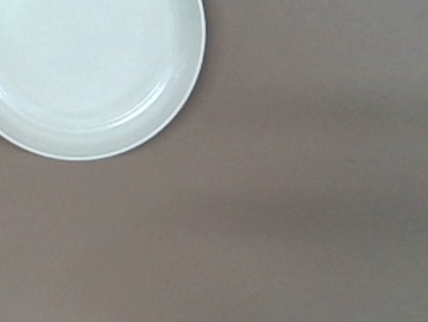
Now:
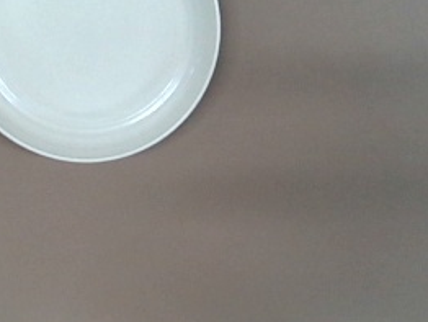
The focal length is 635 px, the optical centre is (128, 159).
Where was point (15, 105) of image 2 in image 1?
[7, 103]
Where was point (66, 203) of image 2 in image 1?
[53, 200]
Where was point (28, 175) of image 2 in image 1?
[18, 172]
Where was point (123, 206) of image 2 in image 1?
[108, 206]
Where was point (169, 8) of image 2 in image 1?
[157, 15]
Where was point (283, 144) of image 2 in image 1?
[265, 150]
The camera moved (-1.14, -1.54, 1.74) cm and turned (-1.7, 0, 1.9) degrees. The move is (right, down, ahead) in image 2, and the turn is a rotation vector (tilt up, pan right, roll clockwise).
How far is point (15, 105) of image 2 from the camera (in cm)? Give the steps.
In image 1: (7, 103)
Lens distortion: small
Corrected for the turn = (7, 103) rotated by (1.7, 0, -1.9) degrees = (5, 88)
Shift in y = 88 − 105 = -17 px
Pixels from centre = 88 − 159 = -71 px
Depth = (focal length × move down − pixels from centre × move ahead) ÷ shift = (635 × (-1.54) − (-71) × 1.74) ÷ (-17) = (-977.9 − (-123.54)) ÷ (-17) = -854.36 ÷ (-17) = 50.3 cm
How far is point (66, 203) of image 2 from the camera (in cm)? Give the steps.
In image 1: (53, 200)
Lens distortion: small
Corrected for the turn = (53, 200) rotated by (1.7, 0, -1.9) degrees = (54, 184)
Shift in y = 184 − 203 = -19 px
Pixels from centre = 184 − 159 = 25 px
Depth = (focal length × move down − pixels from centre × move ahead) ÷ shift = (635 × (-1.54) − 25 × 1.74) ÷ (-19) = (-977.9 − 43.5) ÷ (-19) = -1021.4 ÷ (-19) = 53.8 cm
